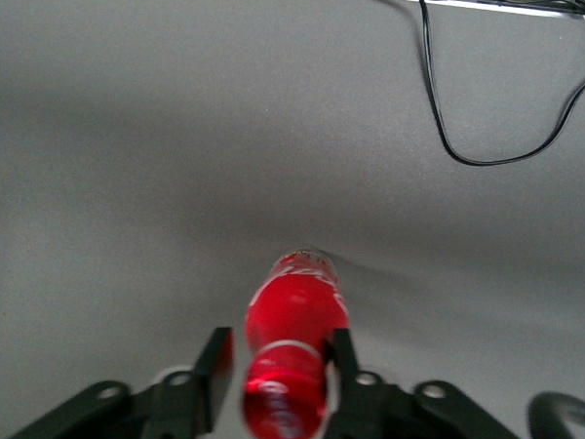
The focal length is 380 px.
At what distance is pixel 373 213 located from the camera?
0.953 ft

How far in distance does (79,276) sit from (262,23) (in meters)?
0.246

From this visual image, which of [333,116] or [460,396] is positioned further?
[333,116]

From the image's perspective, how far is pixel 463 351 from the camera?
11.48 inches

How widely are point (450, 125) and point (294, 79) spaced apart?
4.92 inches

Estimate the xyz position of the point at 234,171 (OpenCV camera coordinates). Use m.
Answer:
(-0.045, -0.038, 0.293)

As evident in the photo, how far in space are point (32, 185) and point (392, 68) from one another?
0.976 feet

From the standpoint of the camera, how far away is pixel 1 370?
30.7 centimetres

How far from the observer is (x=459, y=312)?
0.291m

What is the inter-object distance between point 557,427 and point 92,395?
33.2 centimetres

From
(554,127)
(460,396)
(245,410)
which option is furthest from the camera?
(554,127)

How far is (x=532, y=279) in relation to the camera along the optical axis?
288 millimetres

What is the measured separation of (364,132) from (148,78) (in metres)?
0.173

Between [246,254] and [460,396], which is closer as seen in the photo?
[460,396]

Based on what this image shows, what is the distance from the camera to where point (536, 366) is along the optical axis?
0.290 meters

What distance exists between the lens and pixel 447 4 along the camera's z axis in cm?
28.3

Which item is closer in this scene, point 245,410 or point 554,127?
point 245,410

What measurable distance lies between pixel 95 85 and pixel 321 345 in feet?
0.896

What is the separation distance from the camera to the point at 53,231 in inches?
11.85

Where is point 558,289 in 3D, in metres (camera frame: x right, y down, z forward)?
(0.207, 0.055, 0.287)

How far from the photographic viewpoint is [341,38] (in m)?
0.286

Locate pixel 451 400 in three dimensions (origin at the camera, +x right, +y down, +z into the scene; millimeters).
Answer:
(41, 46, 95)

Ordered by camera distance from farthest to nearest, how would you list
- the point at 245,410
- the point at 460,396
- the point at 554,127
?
the point at 554,127
the point at 245,410
the point at 460,396
